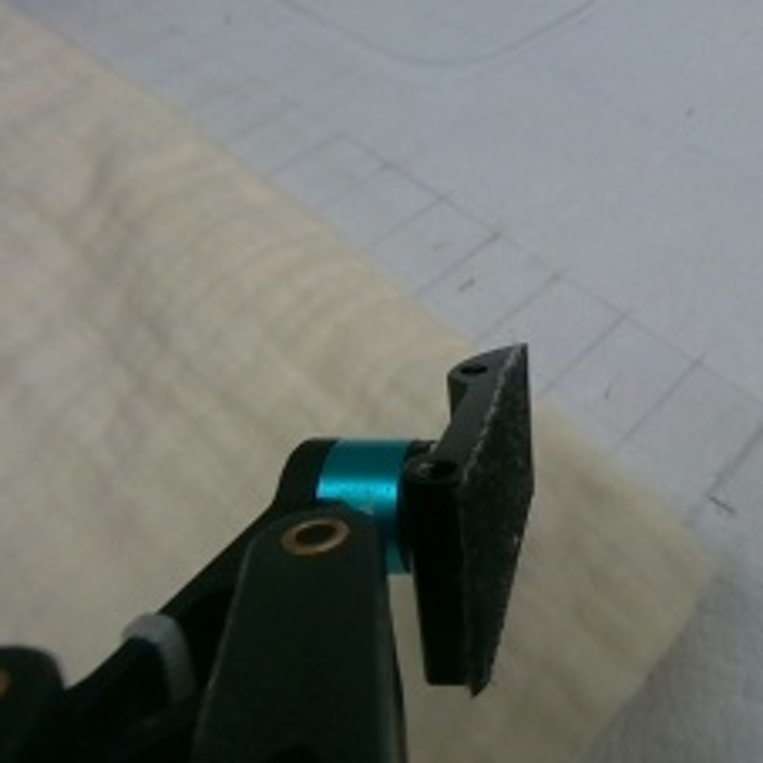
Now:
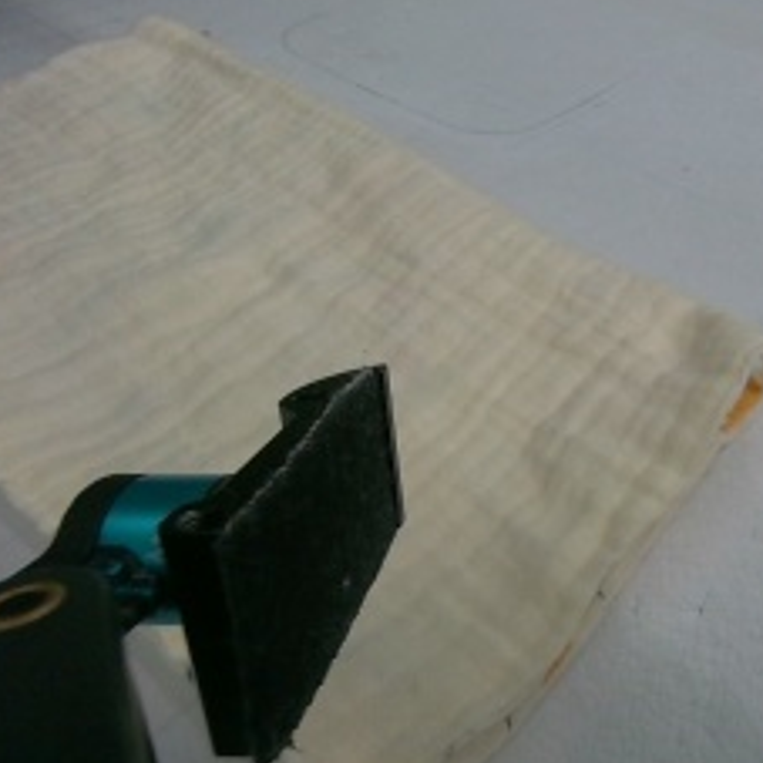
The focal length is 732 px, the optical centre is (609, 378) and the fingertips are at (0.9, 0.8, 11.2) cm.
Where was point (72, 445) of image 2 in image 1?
out of view
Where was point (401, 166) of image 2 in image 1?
[311, 117]
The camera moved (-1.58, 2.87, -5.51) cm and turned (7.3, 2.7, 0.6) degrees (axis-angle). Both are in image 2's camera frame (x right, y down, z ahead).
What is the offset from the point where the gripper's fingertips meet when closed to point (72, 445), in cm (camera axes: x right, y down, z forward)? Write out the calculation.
Same point in image 1: out of view, so can't triangulate
Depth ≈ 16.7 cm
Right of the camera ≈ -12.4 cm
Down from the camera ≈ 1.6 cm
Offset = (right, down, depth) - fingertips = (-12.4, 1.6, 16.7) - (0.9, 0.8, 11.2) = (-13.3, 0.8, 5.5) cm
Between the fingers? no
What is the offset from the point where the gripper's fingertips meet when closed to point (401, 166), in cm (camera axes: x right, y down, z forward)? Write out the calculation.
Same point in image 1: (311, 117)
Lens distortion: small
Without the rotation = (311, 117) rotated by (-7.3, -2.7, -0.6) degrees = (279, 217)
Parallax in x = 279 - 401 = -122 px
Pixels from centre = 279 - 609 = -330 px
Depth = (focal length × move right - pixels from centre × move ahead) / parallax = (732 × (-1.58) - (-330) × (-5.51)) / (-122) = (-1156.56 - 1818.3) / (-122) = -2974.86 / (-122) = 24.4 cm
Right of the camera = (x - centre x) × depth / focal length = (401 - 609) × 24.4 / 732 = -6.9 cm
Down from the camera = (y - centre y) × depth / focal length = (166 - 378) × 24.4 / 732 = -7.1 cm
Offset = (right, down, depth) - fingertips = (-6.9, -7.1, 24.4) - (0.9, 0.8, 11.2) = (-7.8, -7.9, 13.2) cm
Between the fingers? no
